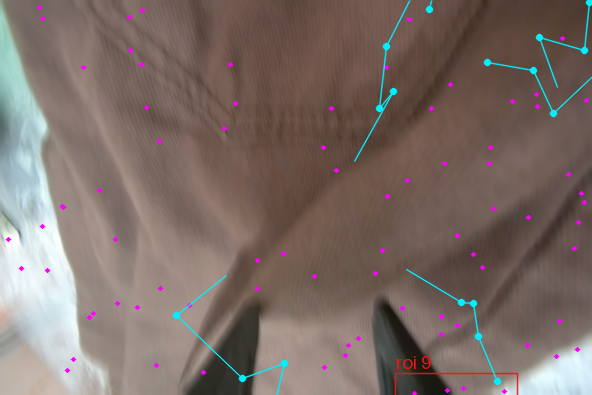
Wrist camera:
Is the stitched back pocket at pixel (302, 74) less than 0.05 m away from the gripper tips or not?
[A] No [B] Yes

A

